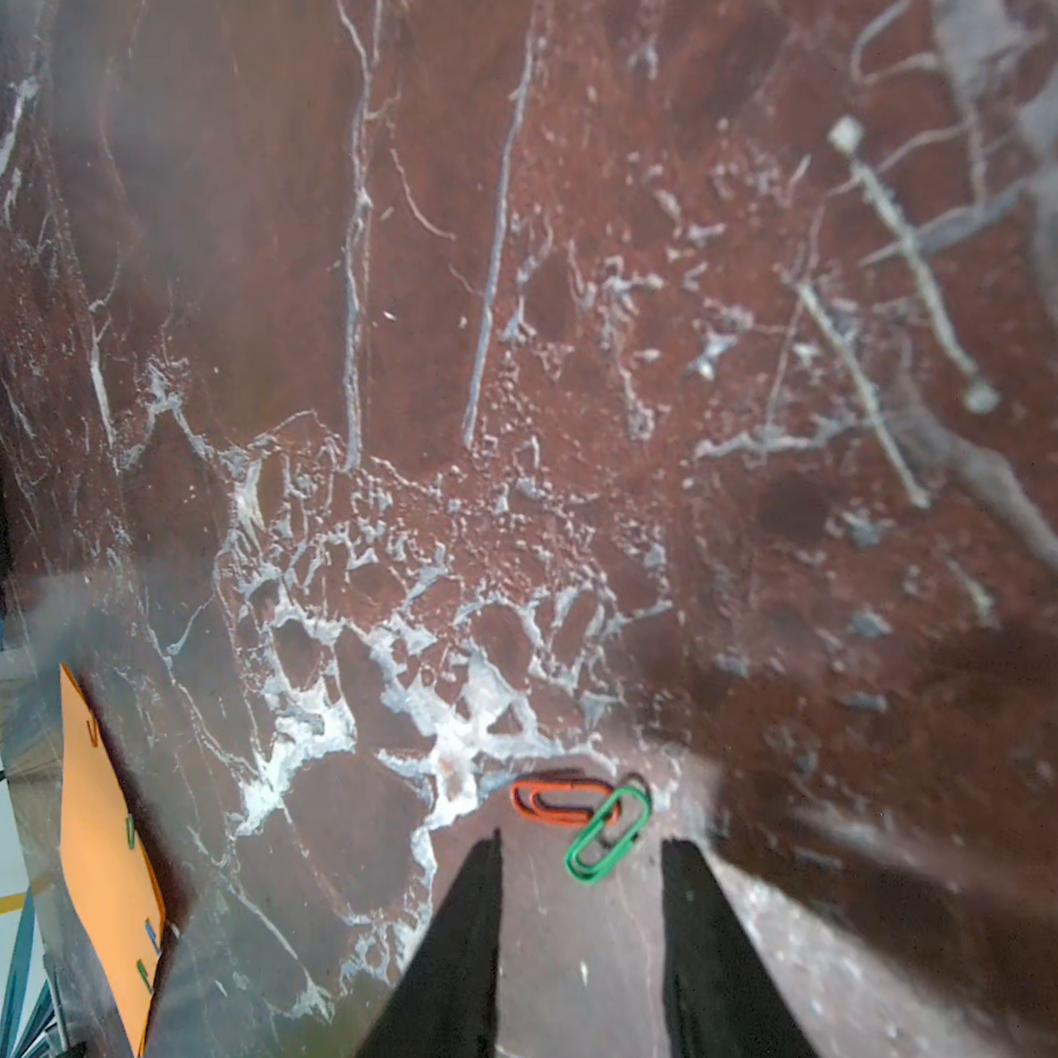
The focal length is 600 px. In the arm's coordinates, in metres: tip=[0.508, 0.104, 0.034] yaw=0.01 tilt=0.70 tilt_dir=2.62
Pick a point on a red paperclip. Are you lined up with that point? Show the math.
Red paperclip: at (550, 798)
Going straight down, the gripper lands at: (638, 817)
Gap right in the image ≈ -0.021 m
Gap up in the image ≈ -0.005 m (as if seen from straight overhead; perspective puts the point's pixel above the landing spot)
Image right, in the arm's axes = (cos(yaw), sin(yaw)) = (cos(0.01), sin(0.01)) = (1.000, 0.010)
Image up, in the arm's axes = (-sin(yaw), cos(yaw)) = (-0.010, 1.000)
Move = gap right × image right + gap up × image up = -0.021 × (1.000, 0.010) + (-0.005) × (-0.010, 1.000) = (-0.021, -0.005) m
Goal = tip + move = (0.508, 0.104) + (-0.021, -0.005) = (0.487, 0.099) m
Distance to move = √((-0.021)² + (-0.005)²) = 0.022 m
Lined up (within 0.02 m)? 0.022 ≥ 0.02, so no
